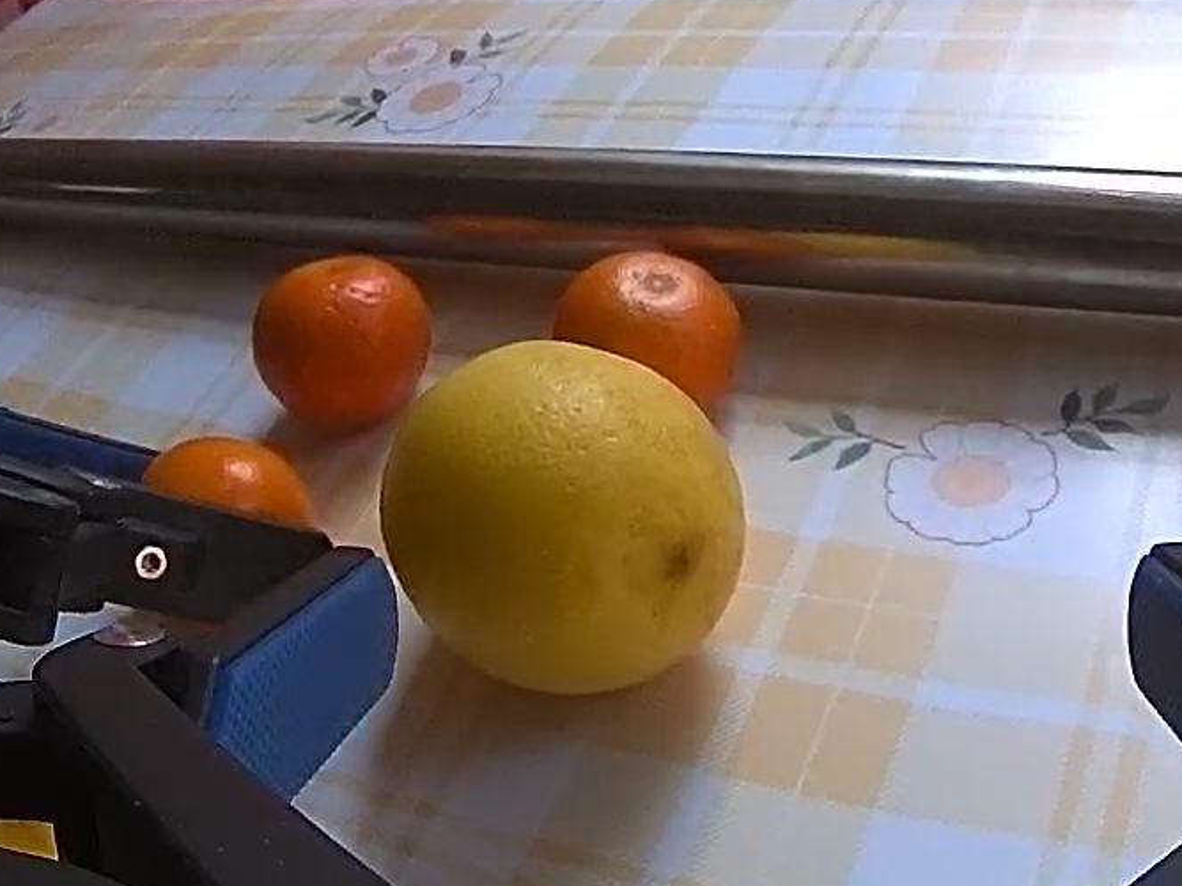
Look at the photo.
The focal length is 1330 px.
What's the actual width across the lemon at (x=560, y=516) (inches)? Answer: Roughly 2.3 in.
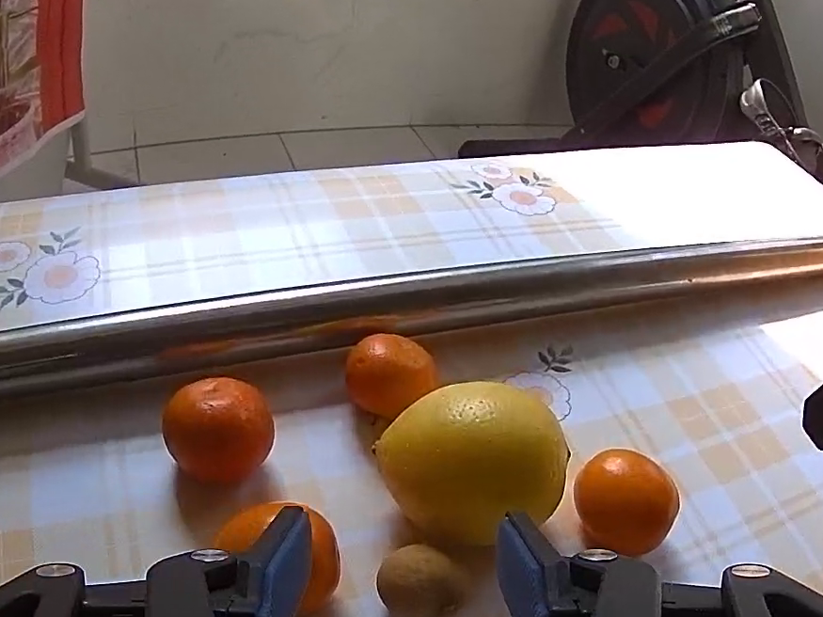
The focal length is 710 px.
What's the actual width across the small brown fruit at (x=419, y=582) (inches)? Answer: Roughly 1.0 in.
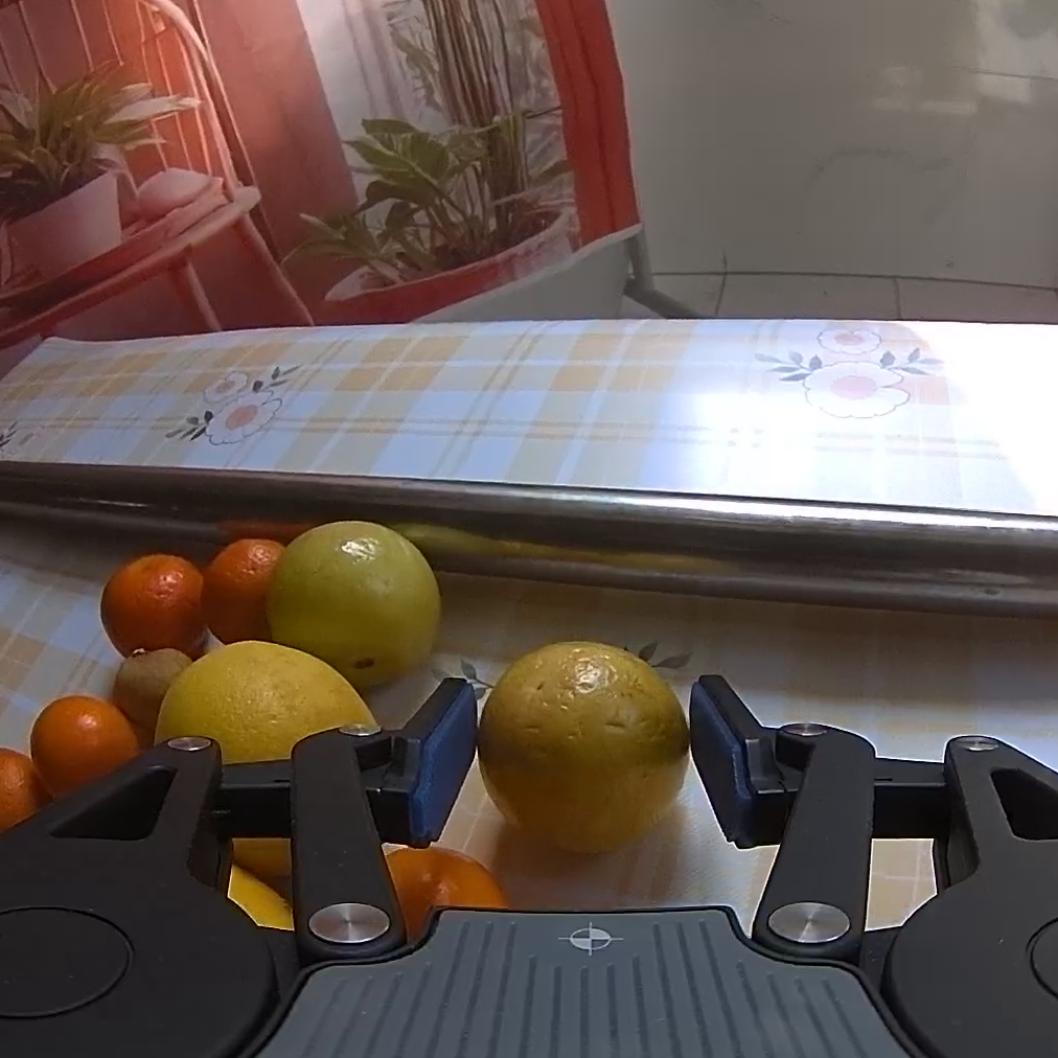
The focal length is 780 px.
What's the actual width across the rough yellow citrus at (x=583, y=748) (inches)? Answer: Roughly 1.5 in.
